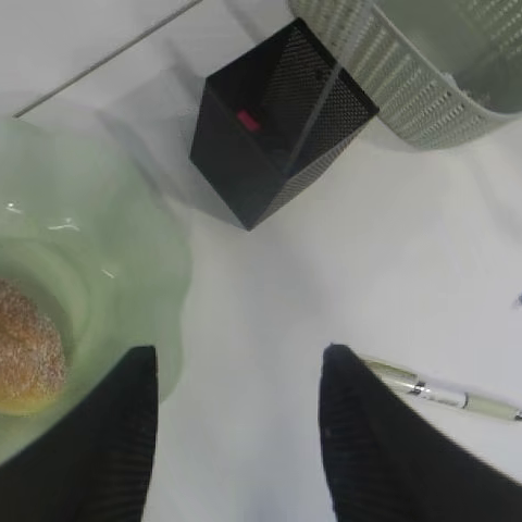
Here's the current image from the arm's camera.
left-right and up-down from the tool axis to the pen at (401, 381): Right by 11.7 centimetres, down by 15.3 centimetres
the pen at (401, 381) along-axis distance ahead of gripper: 21.8 centimetres
